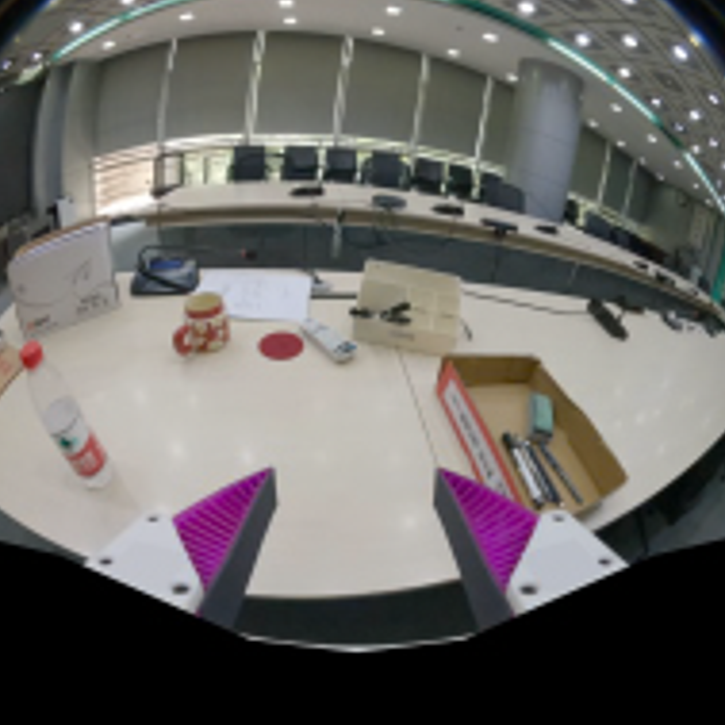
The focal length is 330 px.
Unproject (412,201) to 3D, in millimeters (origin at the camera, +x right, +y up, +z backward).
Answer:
(361, 1152, -2193)

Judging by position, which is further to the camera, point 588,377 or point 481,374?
point 588,377

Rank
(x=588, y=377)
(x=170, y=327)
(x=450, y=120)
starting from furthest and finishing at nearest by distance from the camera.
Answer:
(x=450, y=120) → (x=588, y=377) → (x=170, y=327)

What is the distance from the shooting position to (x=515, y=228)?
1.92 meters

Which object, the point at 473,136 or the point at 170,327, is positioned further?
the point at 473,136

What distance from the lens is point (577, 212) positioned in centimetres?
570.3

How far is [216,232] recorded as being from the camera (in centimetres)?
199.1

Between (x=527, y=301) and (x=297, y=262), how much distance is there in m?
1.68

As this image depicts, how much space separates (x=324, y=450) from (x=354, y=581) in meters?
0.20

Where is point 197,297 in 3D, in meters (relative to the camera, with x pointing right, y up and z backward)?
(-0.321, 0.124, -0.588)

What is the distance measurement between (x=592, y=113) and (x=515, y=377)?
24.804 ft

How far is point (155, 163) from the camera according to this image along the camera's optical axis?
343.8cm

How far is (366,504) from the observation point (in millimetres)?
409

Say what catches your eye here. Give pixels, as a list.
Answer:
- clear red-capped bottle (78, 439)

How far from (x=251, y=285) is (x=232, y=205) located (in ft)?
3.86

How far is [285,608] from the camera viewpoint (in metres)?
0.93

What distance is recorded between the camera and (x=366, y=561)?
34.5 cm

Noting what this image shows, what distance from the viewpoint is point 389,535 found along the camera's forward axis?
1.237 ft
